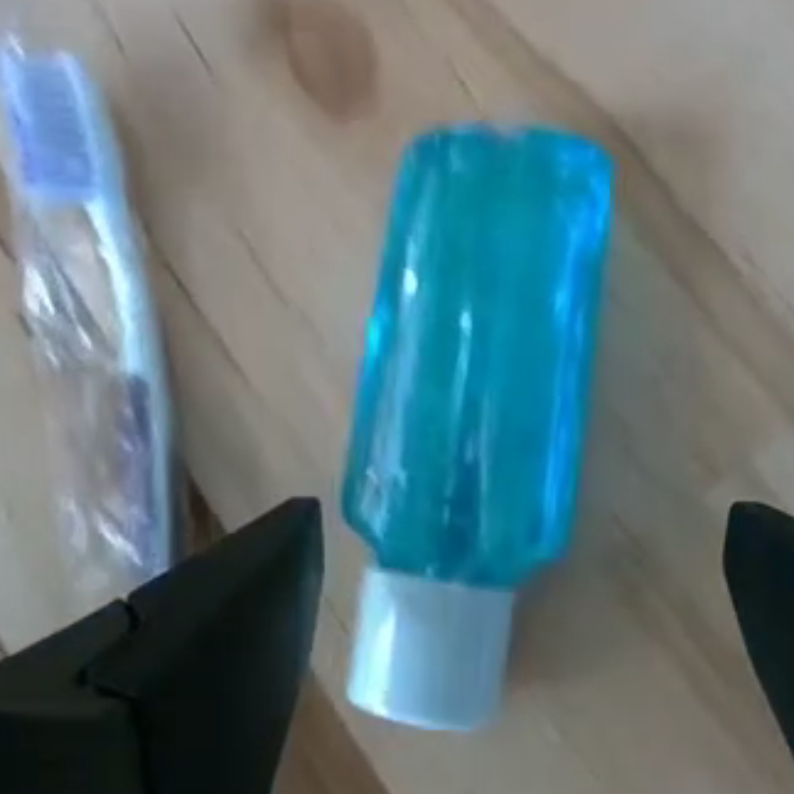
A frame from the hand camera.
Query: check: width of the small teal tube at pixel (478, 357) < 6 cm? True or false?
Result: true
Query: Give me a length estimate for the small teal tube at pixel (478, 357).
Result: 8.9 cm
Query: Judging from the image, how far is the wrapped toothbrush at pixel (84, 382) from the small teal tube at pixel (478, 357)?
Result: 8.0 cm
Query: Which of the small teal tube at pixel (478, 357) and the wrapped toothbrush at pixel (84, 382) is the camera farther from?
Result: the wrapped toothbrush
